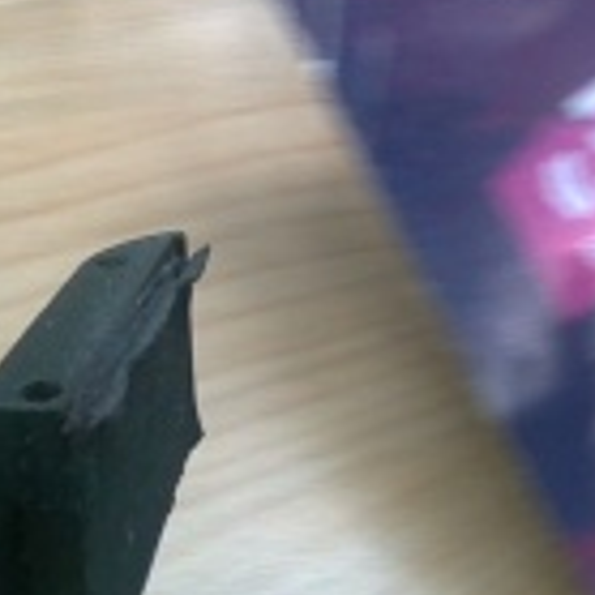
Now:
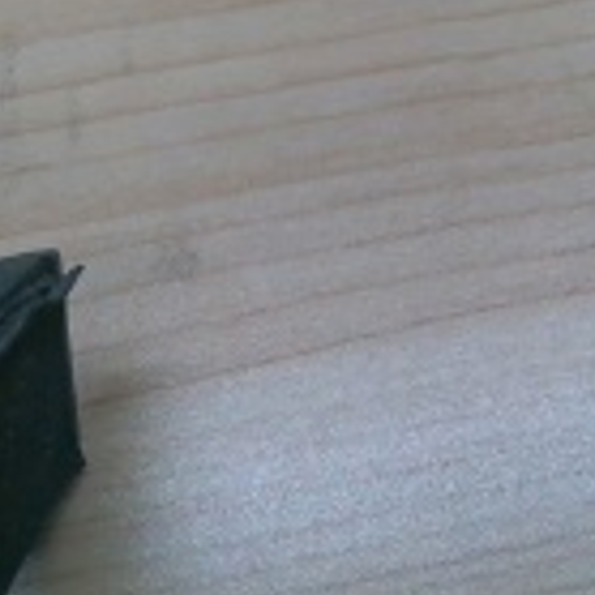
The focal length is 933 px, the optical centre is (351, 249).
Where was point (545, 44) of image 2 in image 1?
out of view
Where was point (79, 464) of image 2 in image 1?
on the gripper
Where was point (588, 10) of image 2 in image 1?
out of view
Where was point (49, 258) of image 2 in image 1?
on the gripper
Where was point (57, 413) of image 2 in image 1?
on the gripper
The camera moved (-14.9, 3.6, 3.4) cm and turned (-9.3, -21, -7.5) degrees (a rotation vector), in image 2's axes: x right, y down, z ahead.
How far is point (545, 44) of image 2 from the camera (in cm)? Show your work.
Match in image 1: out of view, so can't triangulate
Estimated depth ≈ 13.2 cm
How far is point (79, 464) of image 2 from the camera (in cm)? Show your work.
Match in image 1: it moves with the camera, so can't triangulate
Estimated depth ≈ 10.5 cm
